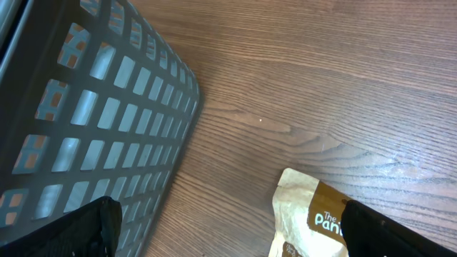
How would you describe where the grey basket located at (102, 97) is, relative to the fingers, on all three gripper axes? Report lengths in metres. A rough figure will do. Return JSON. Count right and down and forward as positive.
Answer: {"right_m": -0.10, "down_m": -0.02, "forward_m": 0.10}
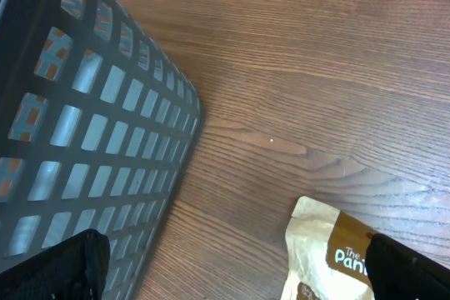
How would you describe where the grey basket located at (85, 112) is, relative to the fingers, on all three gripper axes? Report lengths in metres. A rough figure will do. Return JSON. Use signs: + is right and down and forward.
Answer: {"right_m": -0.10, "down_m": -0.02, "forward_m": 0.10}
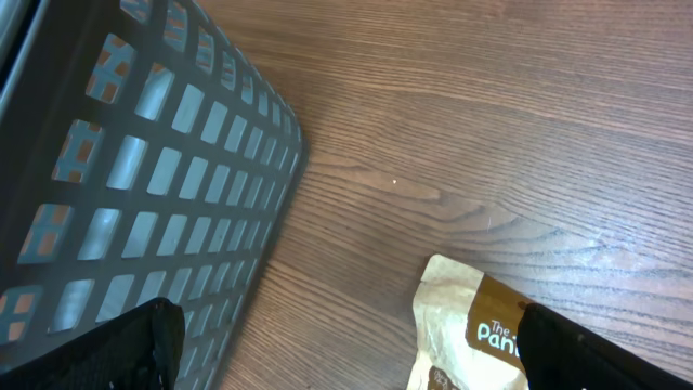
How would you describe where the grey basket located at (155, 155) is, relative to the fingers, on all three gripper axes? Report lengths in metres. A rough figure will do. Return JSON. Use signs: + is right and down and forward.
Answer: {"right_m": -0.10, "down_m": -0.01, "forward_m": 0.10}
